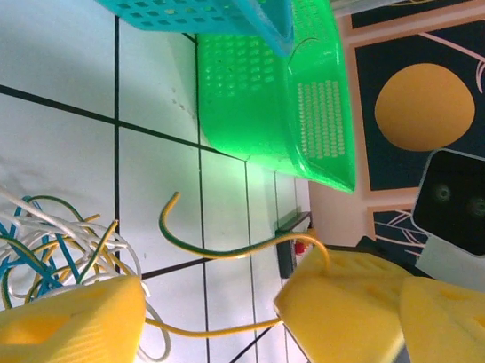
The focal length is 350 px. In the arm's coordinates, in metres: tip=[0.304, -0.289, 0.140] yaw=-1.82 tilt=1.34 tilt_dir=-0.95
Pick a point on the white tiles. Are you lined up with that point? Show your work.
White tiles: pixel (155, 164)
Going straight down, the gripper lands: left of the image
Gap right in the image ≈ 0.102 m
Gap up in the image ≈ 0.093 m
Image right, in the arm's axes = (cos(yaw), sin(yaw)) = (cos(-1.82), sin(-1.82)) = (-0.247, -0.969)
Image up, in the arm's axes = (-sin(yaw), cos(yaw)) = (0.969, -0.247)
Move = gap right × image right + gap up × image up = 0.102 × (-0.247, -0.969) + 0.093 × (0.969, -0.247) = (0.065, -0.122) m
New position = tip + move = (0.304, -0.289) + (0.065, -0.122) = (0.369, -0.411) m
Length of the move = √(0.065² + (-0.122)²) = 0.138 m
Lined up (within 0.02 m)? 0.138 ≥ 0.02, so no
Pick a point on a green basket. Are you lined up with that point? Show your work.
Green basket: pixel (250, 101)
Going straight down, the gripper lands: left of the image
Gap right in the image ≈ 0.126 m
Gap up in the image ≈ 0.147 m
Image right, in the arm's axes = (cos(yaw), sin(yaw)) = (cos(-1.82), sin(-1.82)) = (-0.247, -0.969)
Image up, in the arm's axes = (-sin(yaw), cos(yaw)) = (0.969, -0.247)
Move = gap right × image right + gap up × image up = 0.126 × (-0.247, -0.969) + 0.147 × (0.969, -0.247) = (0.111, -0.158) m
New position = tip + move = (0.304, -0.289) + (0.111, -0.158) = (0.415, -0.447) m
Length of the move = √(0.111² + (-0.158)²) = 0.193 m
Lined up (within 0.02 m)? 0.193 ≥ 0.02, so no
